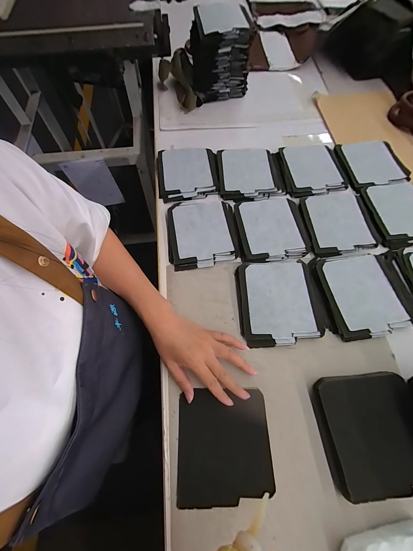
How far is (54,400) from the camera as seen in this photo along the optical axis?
20.1 centimetres

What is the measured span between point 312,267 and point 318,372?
184 mm

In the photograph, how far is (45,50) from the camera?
52.5cm

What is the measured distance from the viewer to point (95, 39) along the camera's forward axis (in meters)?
0.517

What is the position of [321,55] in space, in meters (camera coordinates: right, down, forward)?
(0.337, -0.652, 0.683)

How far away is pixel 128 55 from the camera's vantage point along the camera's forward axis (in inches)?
21.23

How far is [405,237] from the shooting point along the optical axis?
459mm

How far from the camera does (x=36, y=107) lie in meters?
0.793

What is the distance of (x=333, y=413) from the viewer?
0.331 m

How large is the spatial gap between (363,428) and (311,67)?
3.013 ft

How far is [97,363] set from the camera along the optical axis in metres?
0.248

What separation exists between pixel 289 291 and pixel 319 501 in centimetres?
28.8

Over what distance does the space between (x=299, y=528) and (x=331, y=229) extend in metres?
0.461

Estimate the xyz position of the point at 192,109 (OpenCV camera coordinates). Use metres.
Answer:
(-0.040, -0.444, 0.590)

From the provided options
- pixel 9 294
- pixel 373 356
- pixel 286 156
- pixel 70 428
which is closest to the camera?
pixel 9 294

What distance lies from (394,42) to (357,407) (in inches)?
37.45

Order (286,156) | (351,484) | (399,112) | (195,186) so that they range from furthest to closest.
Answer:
(399,112)
(286,156)
(195,186)
(351,484)

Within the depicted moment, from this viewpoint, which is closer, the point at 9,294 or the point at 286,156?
the point at 9,294

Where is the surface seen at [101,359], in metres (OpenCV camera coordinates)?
(-0.127, 0.100, 0.256)

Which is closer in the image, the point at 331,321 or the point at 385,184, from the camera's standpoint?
the point at 331,321

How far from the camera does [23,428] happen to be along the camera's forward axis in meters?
0.180

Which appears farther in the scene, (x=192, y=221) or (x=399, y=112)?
(x=399, y=112)

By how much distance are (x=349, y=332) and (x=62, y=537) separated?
0.596 metres
